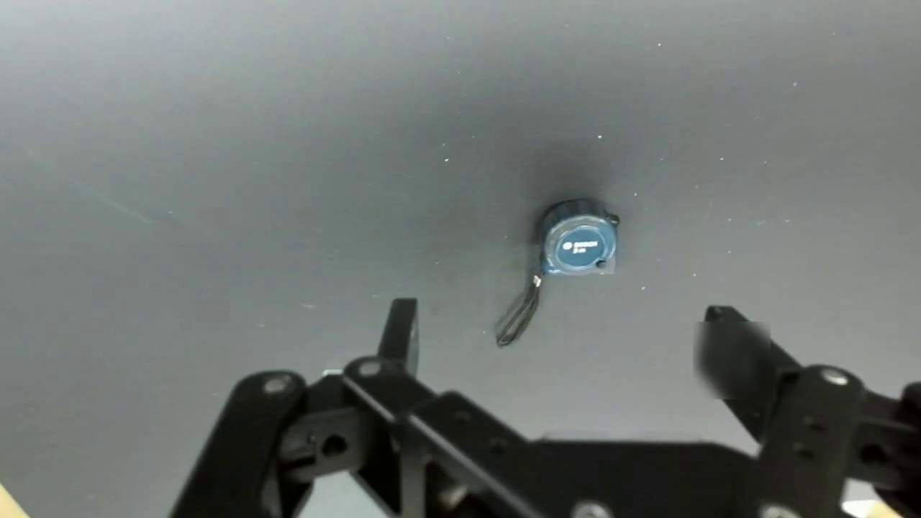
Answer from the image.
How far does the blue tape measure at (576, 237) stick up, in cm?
3.6cm
